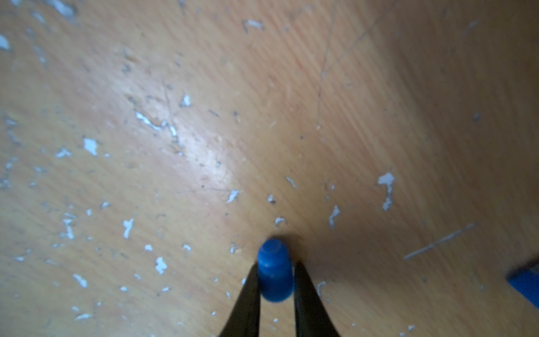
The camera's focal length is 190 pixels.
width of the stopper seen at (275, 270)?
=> Something like 0.015 metres.
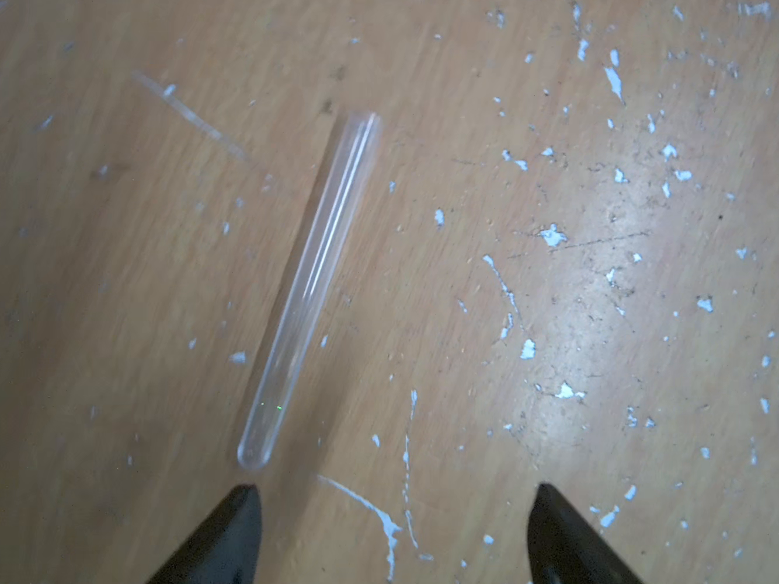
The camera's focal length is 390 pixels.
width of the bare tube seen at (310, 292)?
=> Something like 0.021 metres.
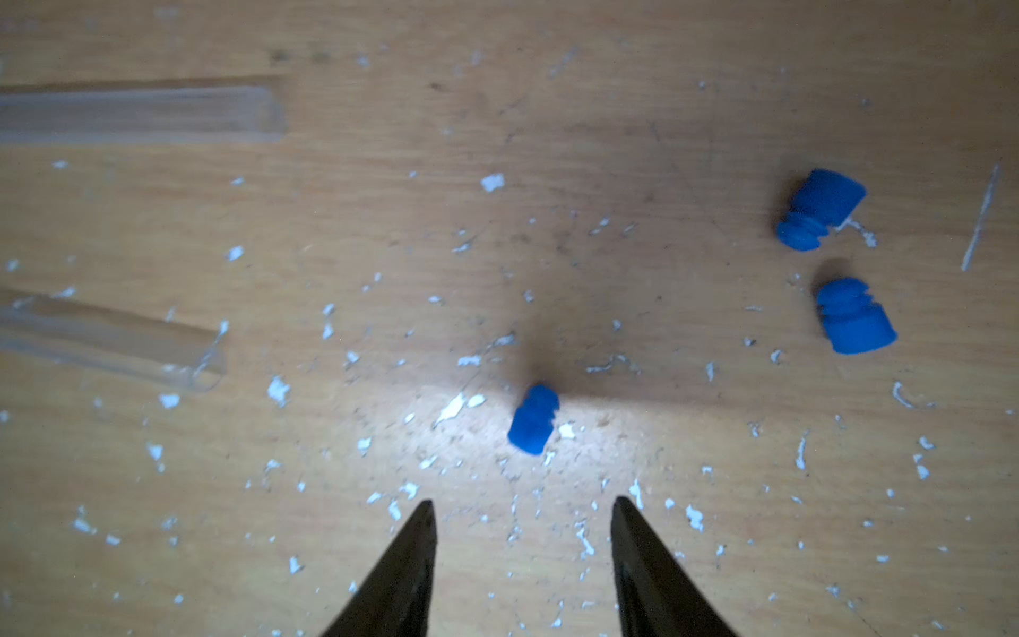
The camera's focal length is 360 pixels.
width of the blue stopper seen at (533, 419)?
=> Something like 0.015 metres.
